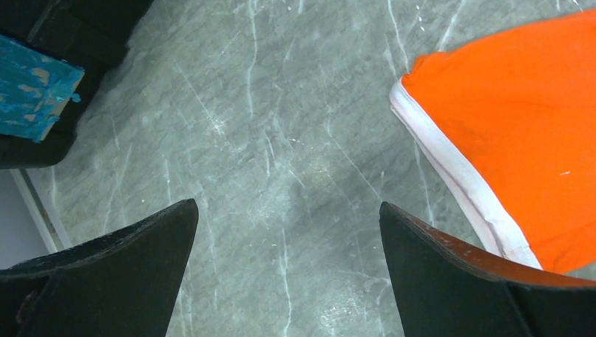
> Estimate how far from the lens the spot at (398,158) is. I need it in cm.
27.5 cm.
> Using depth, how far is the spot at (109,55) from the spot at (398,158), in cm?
27.4 cm.
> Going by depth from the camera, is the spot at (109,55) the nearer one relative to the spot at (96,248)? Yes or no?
No.
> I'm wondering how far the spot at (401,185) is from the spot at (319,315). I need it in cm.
13.7 cm.
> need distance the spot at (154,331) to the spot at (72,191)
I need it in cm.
28.2 cm.
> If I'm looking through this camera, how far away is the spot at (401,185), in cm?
27.4 cm.
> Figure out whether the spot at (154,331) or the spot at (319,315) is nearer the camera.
The spot at (154,331).
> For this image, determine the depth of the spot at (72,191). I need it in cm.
32.3 cm.
